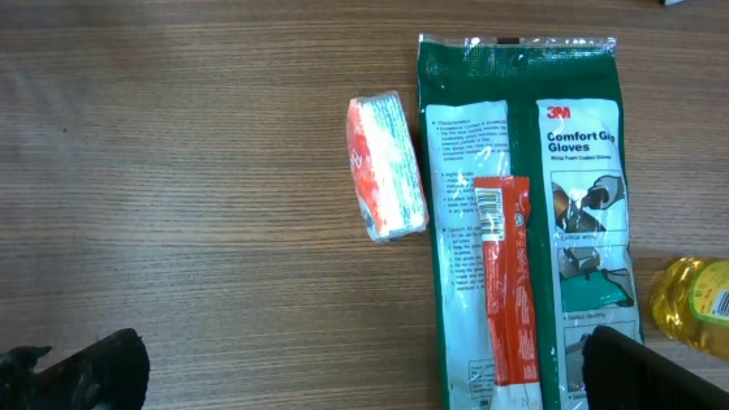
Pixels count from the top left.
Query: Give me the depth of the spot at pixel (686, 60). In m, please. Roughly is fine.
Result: 0.29 metres
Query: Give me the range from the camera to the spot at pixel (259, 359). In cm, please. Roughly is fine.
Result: 25 centimetres
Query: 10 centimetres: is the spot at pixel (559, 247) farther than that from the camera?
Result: yep
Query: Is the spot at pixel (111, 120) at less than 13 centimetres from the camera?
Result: nope
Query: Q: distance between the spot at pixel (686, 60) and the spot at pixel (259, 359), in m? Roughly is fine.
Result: 0.35 metres
